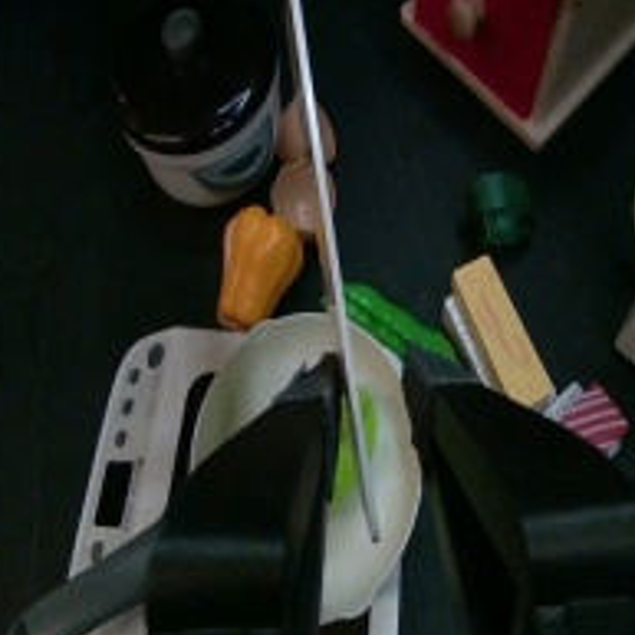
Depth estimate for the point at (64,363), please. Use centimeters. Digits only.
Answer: 33.5
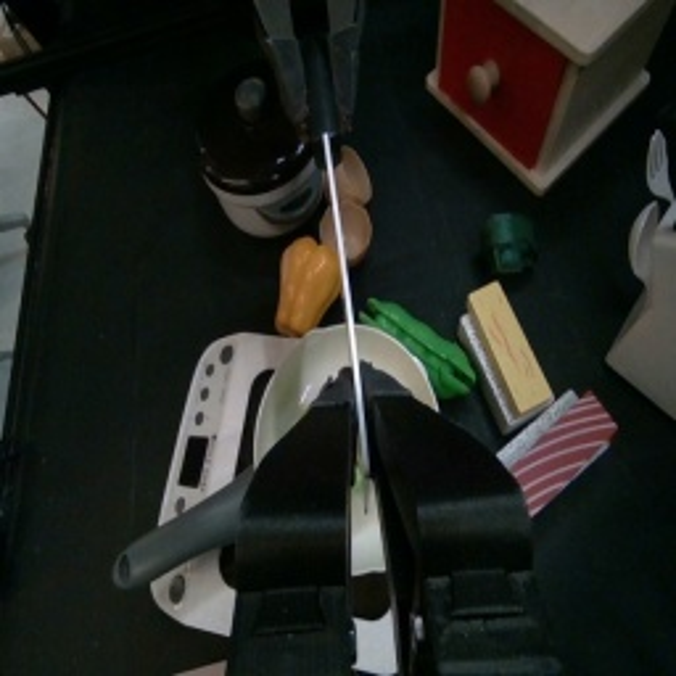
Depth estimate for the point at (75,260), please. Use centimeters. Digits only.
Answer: 38.1
